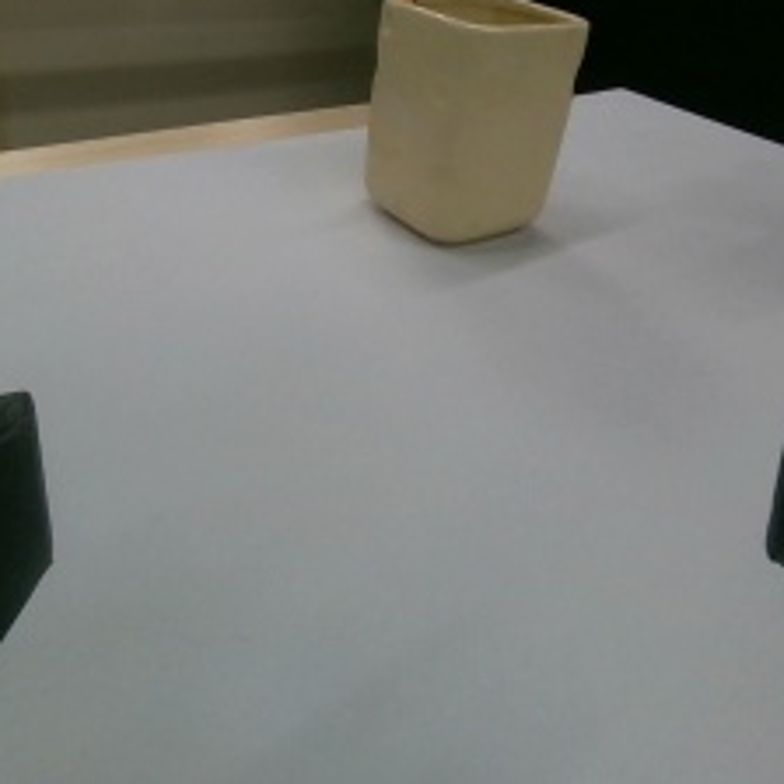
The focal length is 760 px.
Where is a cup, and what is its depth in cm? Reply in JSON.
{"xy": [477, 47], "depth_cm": 33.7}
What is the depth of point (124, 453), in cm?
25.2
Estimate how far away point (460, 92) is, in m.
0.350
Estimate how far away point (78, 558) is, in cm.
21.5
